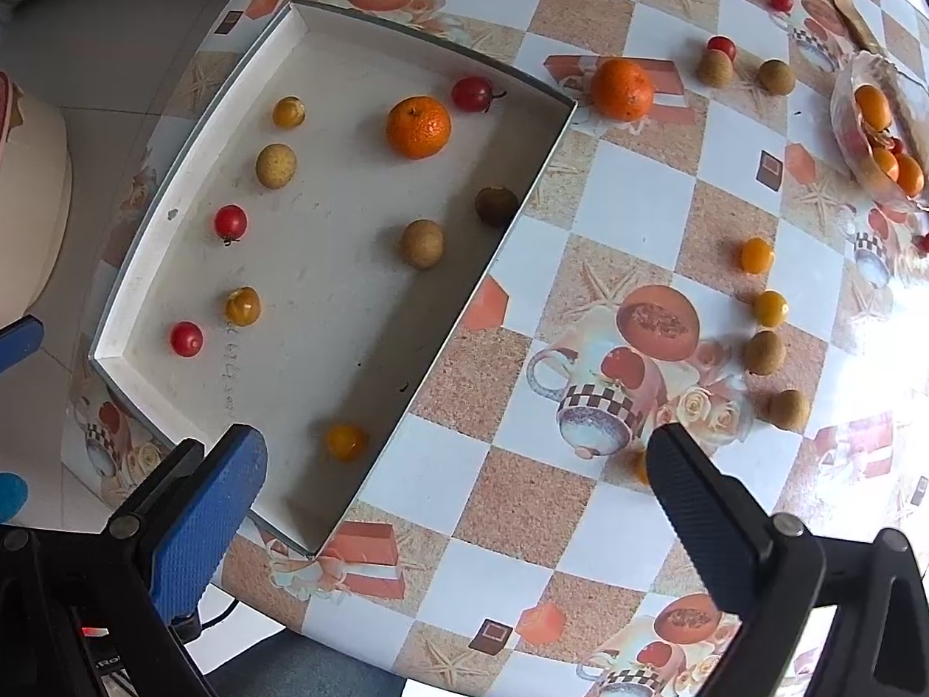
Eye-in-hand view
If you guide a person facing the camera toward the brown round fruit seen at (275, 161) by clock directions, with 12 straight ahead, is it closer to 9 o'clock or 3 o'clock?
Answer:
3 o'clock.
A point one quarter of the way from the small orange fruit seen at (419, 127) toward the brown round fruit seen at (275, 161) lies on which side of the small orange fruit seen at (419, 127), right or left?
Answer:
Left.
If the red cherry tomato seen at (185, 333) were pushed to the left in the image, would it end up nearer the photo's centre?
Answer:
No.
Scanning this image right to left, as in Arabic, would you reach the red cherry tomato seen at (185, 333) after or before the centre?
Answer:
After.
